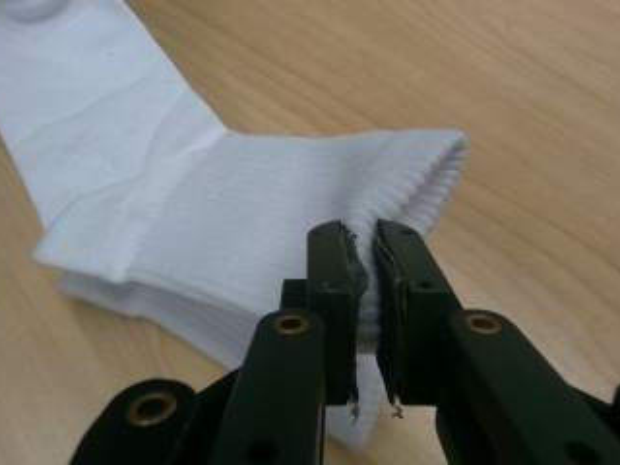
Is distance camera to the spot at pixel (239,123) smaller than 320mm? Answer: yes
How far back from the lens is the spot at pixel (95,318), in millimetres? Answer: around 180mm
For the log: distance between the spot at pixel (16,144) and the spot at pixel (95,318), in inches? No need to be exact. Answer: around 4in
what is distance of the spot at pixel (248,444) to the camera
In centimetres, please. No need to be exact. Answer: around 5cm
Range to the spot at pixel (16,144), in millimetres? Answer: around 201mm
